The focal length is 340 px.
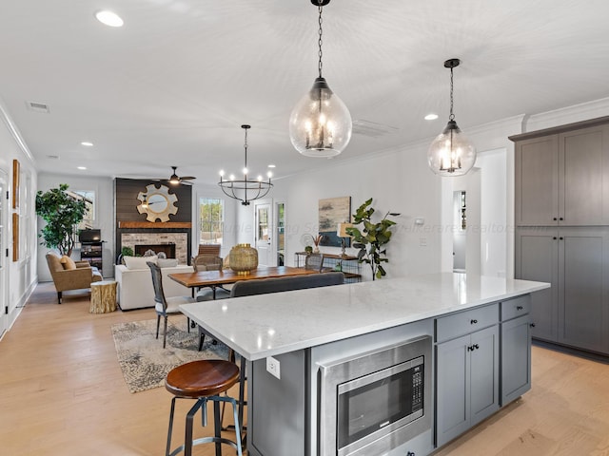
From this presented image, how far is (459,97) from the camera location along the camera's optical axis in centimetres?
348

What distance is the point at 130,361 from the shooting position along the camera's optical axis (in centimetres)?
336

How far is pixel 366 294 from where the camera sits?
7.47 feet

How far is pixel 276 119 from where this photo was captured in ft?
13.7

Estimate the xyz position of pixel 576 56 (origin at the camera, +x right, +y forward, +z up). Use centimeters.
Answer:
(207, 262, 131)

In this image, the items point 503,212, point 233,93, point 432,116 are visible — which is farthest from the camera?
point 503,212

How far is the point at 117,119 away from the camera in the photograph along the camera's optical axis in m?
4.16

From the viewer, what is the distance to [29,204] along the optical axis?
659 centimetres

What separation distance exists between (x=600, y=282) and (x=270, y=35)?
3738 millimetres

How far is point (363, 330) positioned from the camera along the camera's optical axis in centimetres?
153

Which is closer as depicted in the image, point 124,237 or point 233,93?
point 233,93

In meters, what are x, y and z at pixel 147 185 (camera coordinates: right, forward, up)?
(-4.11, 9.02, 1.11)

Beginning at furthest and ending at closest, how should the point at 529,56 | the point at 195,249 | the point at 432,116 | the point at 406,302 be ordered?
1. the point at 195,249
2. the point at 432,116
3. the point at 529,56
4. the point at 406,302

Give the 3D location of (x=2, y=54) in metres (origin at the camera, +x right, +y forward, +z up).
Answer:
(-2.29, 2.60, 1.31)

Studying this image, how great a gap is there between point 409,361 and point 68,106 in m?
4.20

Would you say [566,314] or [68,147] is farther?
[68,147]

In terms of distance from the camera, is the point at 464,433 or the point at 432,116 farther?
the point at 432,116

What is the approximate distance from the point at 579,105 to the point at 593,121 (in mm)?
392

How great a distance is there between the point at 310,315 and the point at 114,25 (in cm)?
221

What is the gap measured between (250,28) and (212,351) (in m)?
3.08

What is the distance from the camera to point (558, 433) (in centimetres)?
225

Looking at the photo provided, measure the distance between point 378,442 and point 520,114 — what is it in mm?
3907

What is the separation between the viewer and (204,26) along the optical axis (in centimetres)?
223
